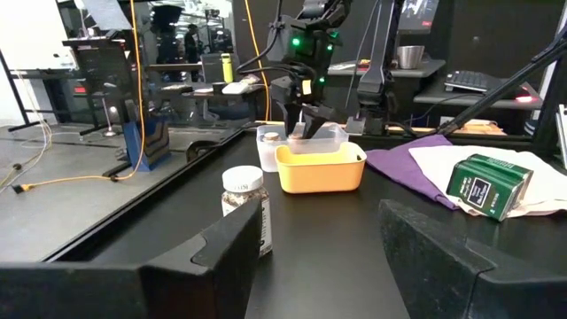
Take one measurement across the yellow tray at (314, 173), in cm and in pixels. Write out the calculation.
Physical size ≈ 14.1 cm
Edges: (278, 170), (363, 165)
Size in pixels = sqrt((363 - 278)^2 + (170 - 165)^2) = 85 px
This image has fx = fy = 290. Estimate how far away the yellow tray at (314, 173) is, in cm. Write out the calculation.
Depth = focal length * physical size / size in pixels = 290 * 14.1 / 85 = 48.1 cm
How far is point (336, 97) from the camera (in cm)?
116.4
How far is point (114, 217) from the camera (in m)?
0.41
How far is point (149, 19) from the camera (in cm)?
346.1
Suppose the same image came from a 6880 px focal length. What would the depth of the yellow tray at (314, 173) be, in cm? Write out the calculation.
Depth = focal length * physical size / size in pixels = 6880 * 14.1 / 85 = 1141.3 cm
